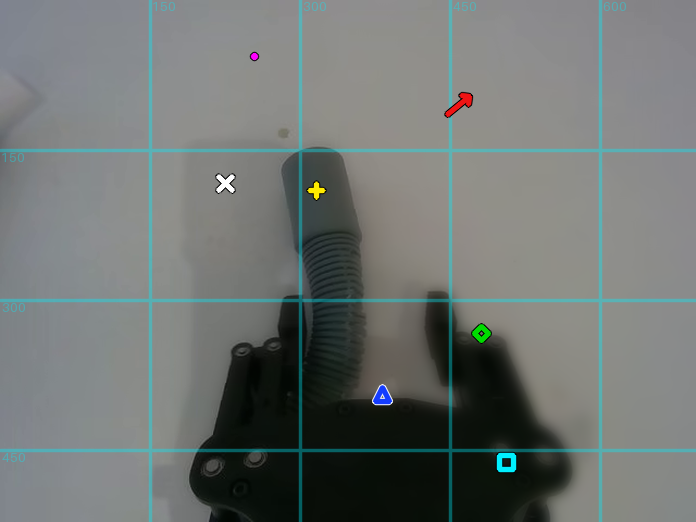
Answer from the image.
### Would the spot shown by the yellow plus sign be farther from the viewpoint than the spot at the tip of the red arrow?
no

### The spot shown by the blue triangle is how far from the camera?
17.8 cm

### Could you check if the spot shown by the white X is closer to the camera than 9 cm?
no

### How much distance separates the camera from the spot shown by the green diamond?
18.7 cm

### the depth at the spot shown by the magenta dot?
23.7 cm

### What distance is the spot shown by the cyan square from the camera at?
10.2 cm

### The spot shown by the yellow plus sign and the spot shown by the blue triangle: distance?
8.9 cm

